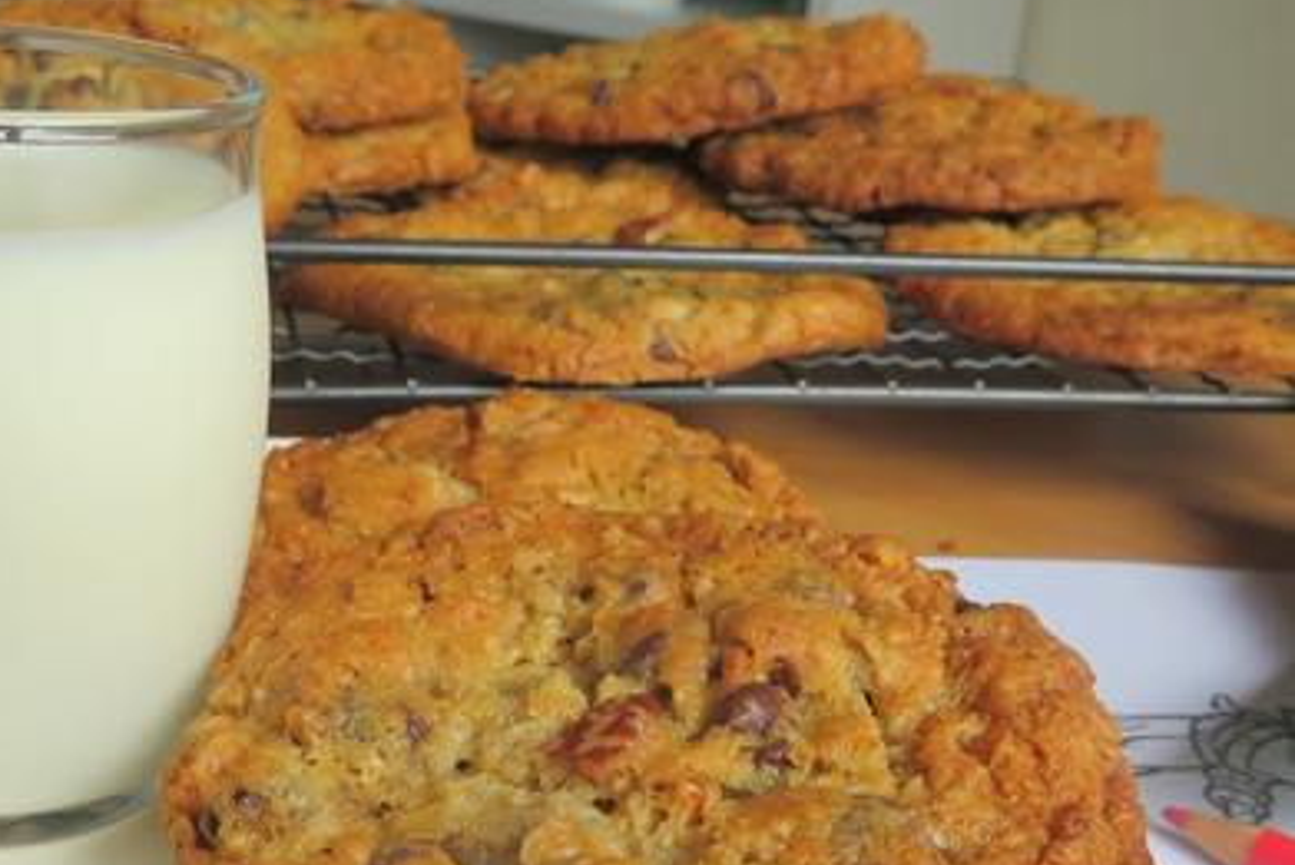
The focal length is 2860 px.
Q: How broad is the pecan piece in cookie near 614,737, in centimeters?
A: 0.8
Q: What's the biggest dimension of the pecan piece in cookie near 614,737, in centimeters?
A: 1.2
Q: How far is the pecan piece in cookie near 614,737 from me, looking through this camera, in centimeters?
A: 29.9
